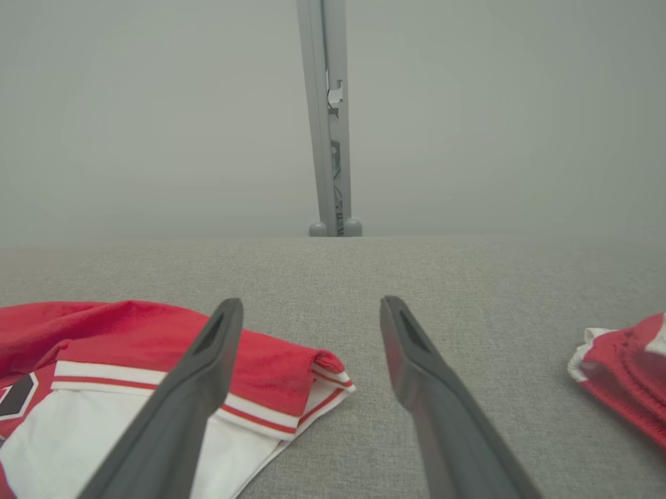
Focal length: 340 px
Question: How far from the camera would you say the surface at (286, 357) is?
Answer: 7.4 inches

Question: How far from the camera would you say the surface at (290, 438) is?
Answer: 7.3 inches

Question: How far from the camera would you say the surface at (275, 441) is?
Answer: 7.4 inches

Question: How far from the camera would you say the surface at (143, 377) is?
Answer: 7.8 inches

Question: How far from the camera would you say the surface at (605, 472) is?
Answer: 7.1 inches

